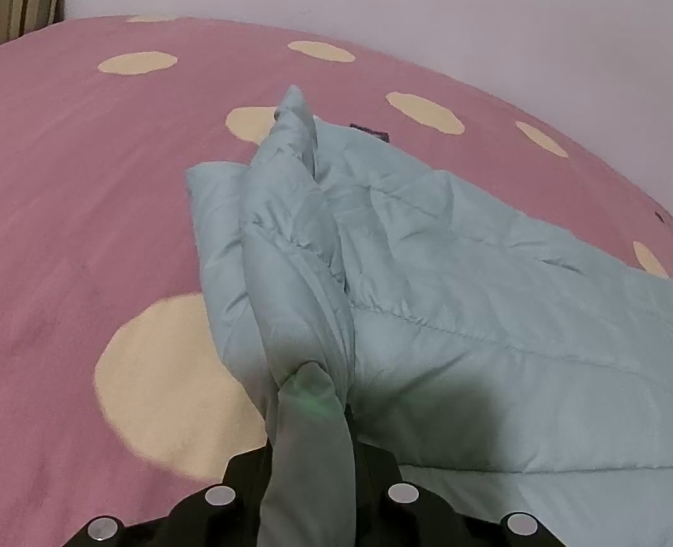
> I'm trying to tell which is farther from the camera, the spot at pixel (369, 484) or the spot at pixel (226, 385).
the spot at pixel (226, 385)
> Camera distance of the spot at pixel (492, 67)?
67.5 centimetres
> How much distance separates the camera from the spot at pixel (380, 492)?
7.3 centimetres
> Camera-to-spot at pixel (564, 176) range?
51.4 centimetres
